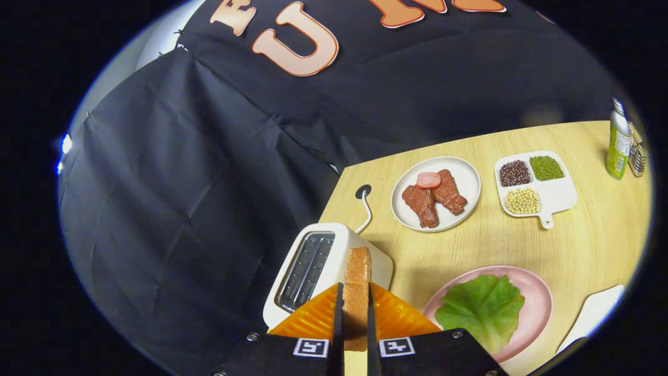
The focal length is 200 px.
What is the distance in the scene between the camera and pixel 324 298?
0.357 ft

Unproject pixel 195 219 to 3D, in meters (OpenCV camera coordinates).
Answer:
(-0.565, 0.131, 0.685)

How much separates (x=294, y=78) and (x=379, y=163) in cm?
51.0

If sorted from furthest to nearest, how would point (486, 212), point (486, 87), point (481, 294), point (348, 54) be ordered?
point (348, 54) → point (486, 87) → point (486, 212) → point (481, 294)

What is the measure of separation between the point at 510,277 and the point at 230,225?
0.899 meters

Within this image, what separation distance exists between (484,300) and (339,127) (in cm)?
84.1

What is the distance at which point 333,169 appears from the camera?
1.044 meters

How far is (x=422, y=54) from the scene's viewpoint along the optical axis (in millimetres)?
388

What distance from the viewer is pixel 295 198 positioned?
3.136 feet

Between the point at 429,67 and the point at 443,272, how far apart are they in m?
0.562

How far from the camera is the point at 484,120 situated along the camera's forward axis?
447mm

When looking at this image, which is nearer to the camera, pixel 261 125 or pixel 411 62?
pixel 411 62

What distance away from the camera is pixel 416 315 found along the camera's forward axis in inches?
3.16

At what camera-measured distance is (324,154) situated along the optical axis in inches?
39.15

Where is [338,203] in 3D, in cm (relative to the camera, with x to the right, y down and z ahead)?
(1.4, 5.7, 64.1)

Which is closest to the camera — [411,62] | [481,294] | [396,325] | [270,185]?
[396,325]

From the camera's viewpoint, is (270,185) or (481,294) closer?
(481,294)

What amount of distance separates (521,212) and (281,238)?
88.7cm

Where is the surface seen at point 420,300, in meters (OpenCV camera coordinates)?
(0.139, 0.212, 0.269)

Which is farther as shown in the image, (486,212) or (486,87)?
(486,87)

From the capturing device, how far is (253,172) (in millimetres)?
881

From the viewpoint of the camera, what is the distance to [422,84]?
0.478 metres

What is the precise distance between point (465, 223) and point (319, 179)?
77.9cm
